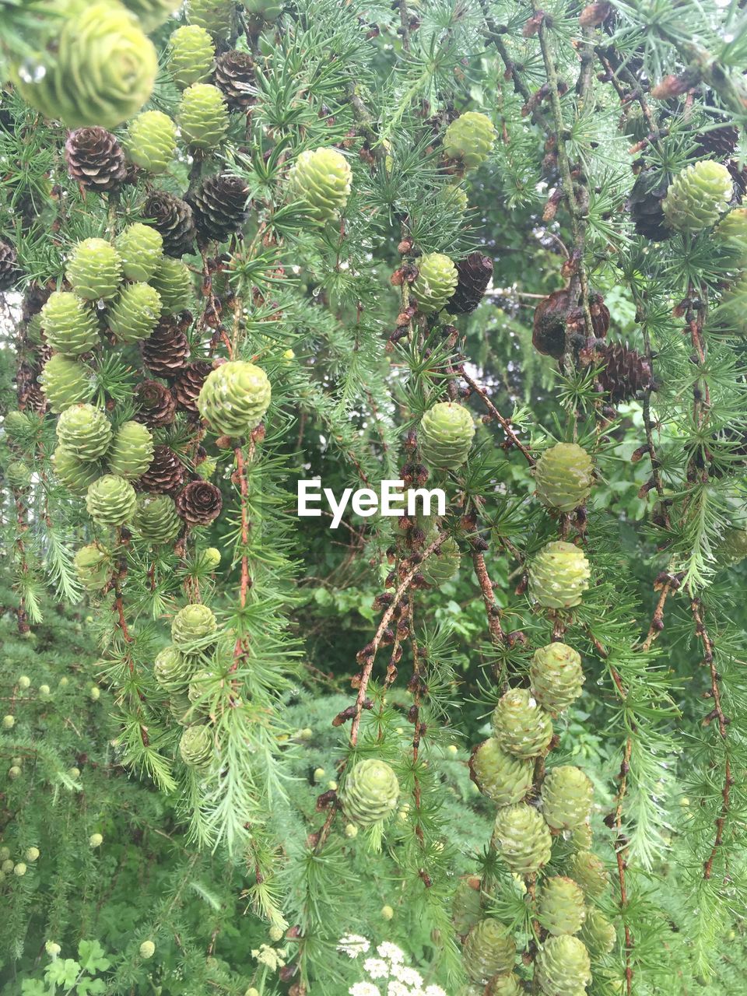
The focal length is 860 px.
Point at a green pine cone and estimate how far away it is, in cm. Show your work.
Location: (320, 182)
Edge pixels: (316, 149), (326, 221)
Size in the image = sqrt((326 - 316)^2 + (221 - 149)^2) = 73 px
Physical size ≈ 2.7 cm
Depth = focal length * physical size / size in the image = 860 * 2.7 / 73 = 31.8 cm
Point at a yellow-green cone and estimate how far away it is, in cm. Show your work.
Location: (234, 398)
Edge pixels: (213, 430), (256, 366)
Size in the image = sqrt((256 - 213)^2 + (430 - 366)^2) = 77 px
Physical size ≈ 2.6 cm
Depth = focal length * physical size / size in the image = 860 * 2.6 / 77 = 29.0 cm
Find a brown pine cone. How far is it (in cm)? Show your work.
Location: (220, 206)
Edge pixels: (209, 238), (230, 173)
Size in the image = sqrt((230 - 209)^2 + (238 - 173)^2) = 68 px
Physical size ≈ 2.8 cm
Depth = focal length * physical size / size in the image = 860 * 2.8 / 68 = 35.4 cm
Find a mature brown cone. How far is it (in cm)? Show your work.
Location: (650, 205)
Edge pixels: (647, 170), (653, 241)
Size in the image = sqrt((653 - 647)^2 + (241 - 170)^2) = 71 px
Physical size ≈ 3.2 cm
Depth = focal length * physical size / size in the image = 860 * 3.2 / 71 = 38.8 cm
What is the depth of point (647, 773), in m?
0.328
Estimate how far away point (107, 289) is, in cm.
33.7
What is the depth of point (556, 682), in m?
0.308
